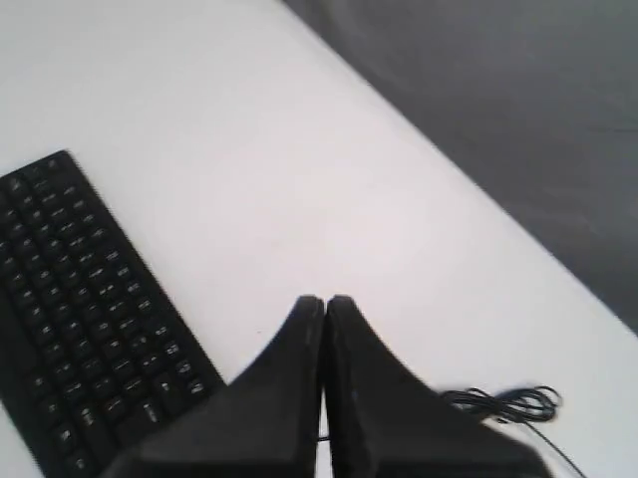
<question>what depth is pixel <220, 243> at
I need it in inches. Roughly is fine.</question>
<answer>19</answer>
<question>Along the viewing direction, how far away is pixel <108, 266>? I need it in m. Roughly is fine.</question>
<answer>0.43</answer>
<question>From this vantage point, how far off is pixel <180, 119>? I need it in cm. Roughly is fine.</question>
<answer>55</answer>
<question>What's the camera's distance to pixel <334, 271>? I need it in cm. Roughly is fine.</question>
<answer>48</answer>
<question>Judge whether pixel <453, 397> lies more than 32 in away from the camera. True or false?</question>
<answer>false</answer>
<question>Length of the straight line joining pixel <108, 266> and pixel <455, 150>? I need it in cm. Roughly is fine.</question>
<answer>44</answer>
